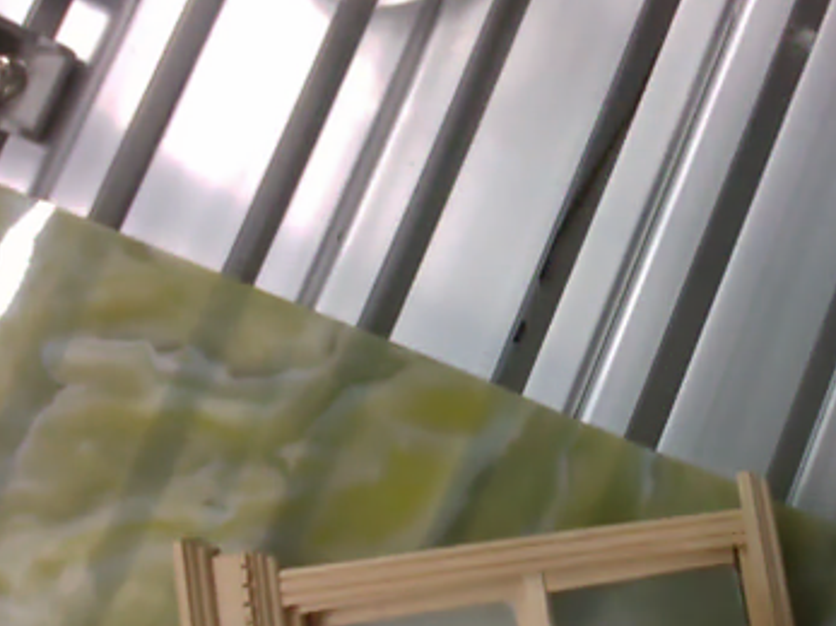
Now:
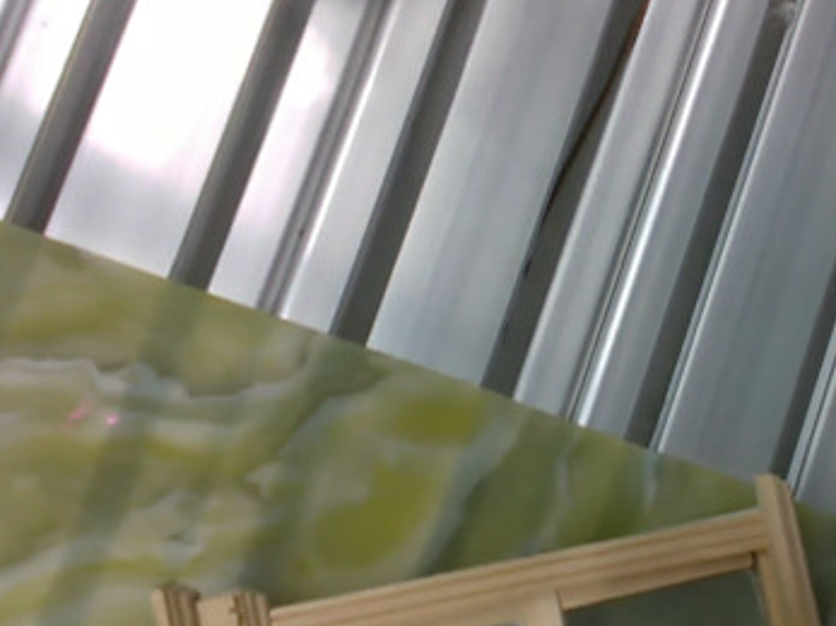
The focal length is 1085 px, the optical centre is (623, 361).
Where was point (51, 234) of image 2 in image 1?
[126, 231]
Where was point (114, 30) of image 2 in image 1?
[192, 57]
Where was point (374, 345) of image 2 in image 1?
[396, 339]
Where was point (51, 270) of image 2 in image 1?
[123, 262]
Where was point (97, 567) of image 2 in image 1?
[142, 525]
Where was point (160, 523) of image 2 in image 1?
[198, 489]
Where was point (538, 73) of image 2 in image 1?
[561, 95]
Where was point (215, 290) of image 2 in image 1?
[261, 285]
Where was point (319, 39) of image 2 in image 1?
[366, 65]
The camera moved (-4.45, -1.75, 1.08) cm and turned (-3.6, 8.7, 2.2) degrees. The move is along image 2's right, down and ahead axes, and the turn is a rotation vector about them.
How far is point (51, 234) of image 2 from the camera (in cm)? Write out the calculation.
Match in image 1: (126, 231)
Lens distortion: small
With the camera's turn undone = (126, 231) rotated by (3.6, -8.7, -2.2) degrees = (-103, 171)
Disparity in x = -103 - 51 = -154 px
Pixels from centre = -103 - 623 = -726 px
Depth = (focal length · move right - pixels from centre · move ahead) / disparity = (1085 · (-4.45) - (-726) · 1.08) / (-154) = (-4828.25 - (-784.08)) / (-154) = -4044.17 / (-154) = 26.3 cm
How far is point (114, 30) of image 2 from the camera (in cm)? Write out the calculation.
Match in image 1: (192, 57)
Lens distortion: small
With the camera's turn undone = (192, 57) rotated by (3.6, -8.7, -2.2) degrees = (-39, -23)
Disparity in x = -39 - 114 = -153 px
Pixels from centre = -39 - 623 = -662 px
Depth = (focal length · move right - pixels from centre · move ahead) / disparity = (1085 · (-4.45) - (-662) · 1.08) / (-153) = (-4828.25 - (-714.96)) / (-153) = -4113.29 / (-153) = 26.9 cm
